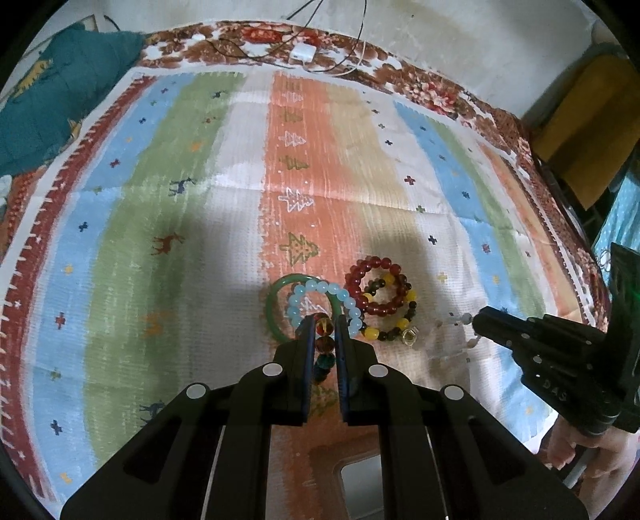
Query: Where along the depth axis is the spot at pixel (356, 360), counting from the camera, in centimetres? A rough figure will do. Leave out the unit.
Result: 8
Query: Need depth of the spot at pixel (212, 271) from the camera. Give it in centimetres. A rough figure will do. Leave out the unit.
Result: 22
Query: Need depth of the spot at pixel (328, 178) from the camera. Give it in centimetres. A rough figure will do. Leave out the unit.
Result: 32
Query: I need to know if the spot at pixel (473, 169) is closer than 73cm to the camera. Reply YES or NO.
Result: YES
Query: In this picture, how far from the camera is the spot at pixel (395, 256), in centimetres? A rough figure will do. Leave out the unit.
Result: 30
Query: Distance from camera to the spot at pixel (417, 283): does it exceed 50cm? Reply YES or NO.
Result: NO
